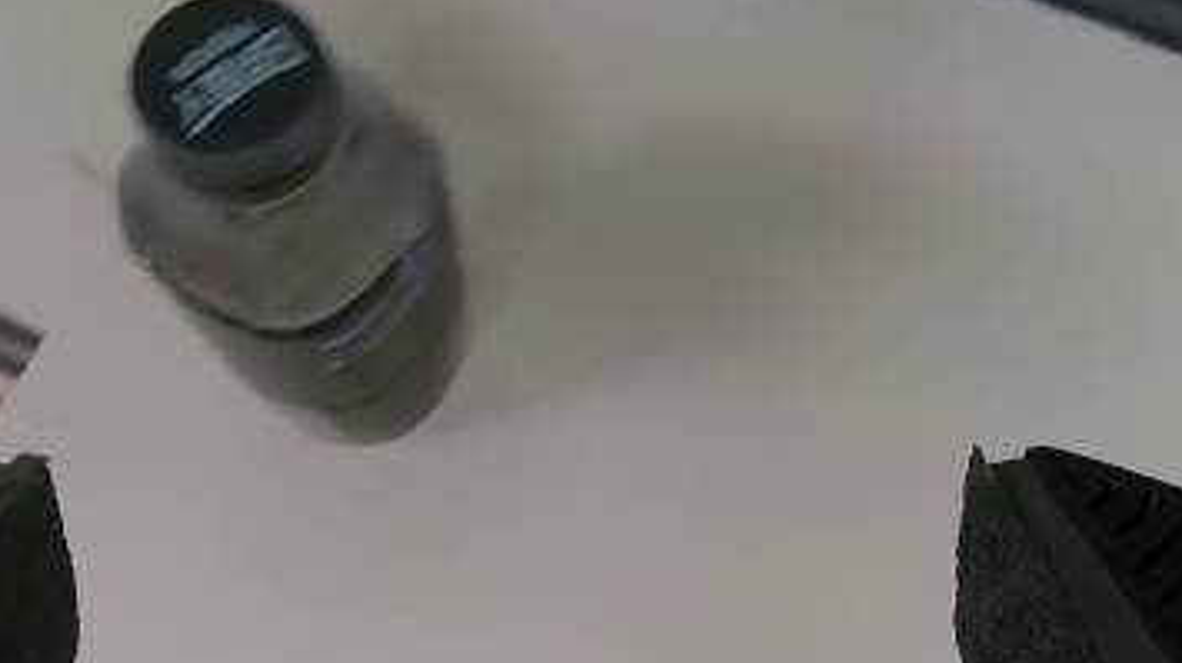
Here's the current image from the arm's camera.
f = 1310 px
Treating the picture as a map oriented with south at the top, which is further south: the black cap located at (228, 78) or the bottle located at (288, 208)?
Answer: The black cap
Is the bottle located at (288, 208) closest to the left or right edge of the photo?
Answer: Left
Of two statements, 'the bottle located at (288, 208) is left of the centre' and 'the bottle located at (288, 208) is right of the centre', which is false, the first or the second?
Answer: The second
